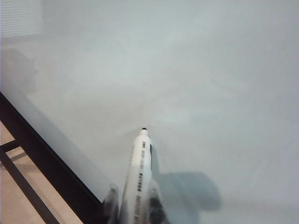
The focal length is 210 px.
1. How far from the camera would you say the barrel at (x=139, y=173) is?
around 0.120 m
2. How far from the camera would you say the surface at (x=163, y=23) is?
around 0.147 m
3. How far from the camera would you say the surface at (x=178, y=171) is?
around 0.189 m
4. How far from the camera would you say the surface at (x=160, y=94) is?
around 0.171 m
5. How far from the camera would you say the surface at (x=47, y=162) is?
around 0.406 m
